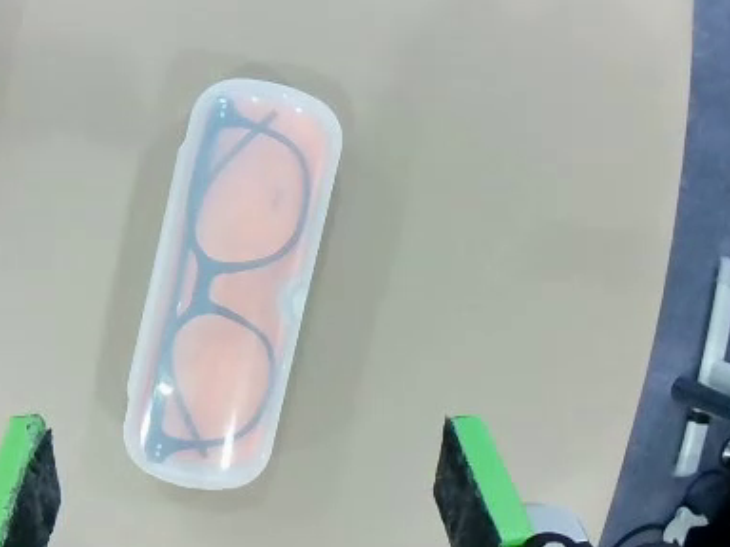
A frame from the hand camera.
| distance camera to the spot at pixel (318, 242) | 0.279 m |
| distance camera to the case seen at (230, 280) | 0.276 m |
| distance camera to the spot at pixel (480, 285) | 0.307 m |
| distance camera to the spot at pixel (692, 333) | 1.405 m |
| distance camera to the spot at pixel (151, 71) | 0.263 m |
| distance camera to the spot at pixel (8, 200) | 0.254 m |
